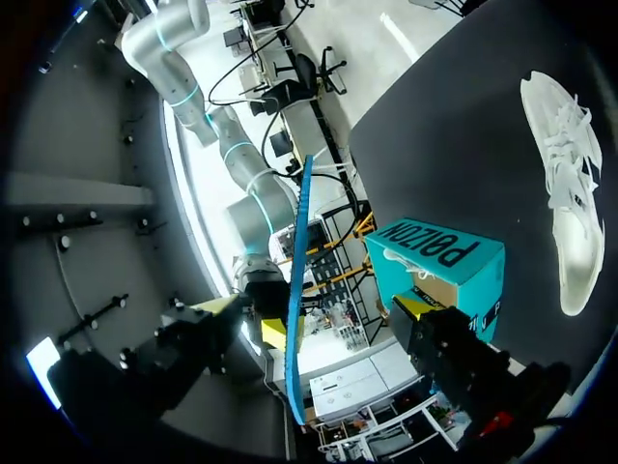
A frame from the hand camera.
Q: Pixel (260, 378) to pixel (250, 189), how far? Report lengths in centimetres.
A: approximately 395.7cm
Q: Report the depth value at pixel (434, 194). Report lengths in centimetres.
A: approximately 44.5cm
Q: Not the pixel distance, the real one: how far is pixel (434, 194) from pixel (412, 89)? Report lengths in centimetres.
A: approximately 26.4cm
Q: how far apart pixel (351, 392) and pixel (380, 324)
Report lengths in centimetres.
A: approximately 146.6cm
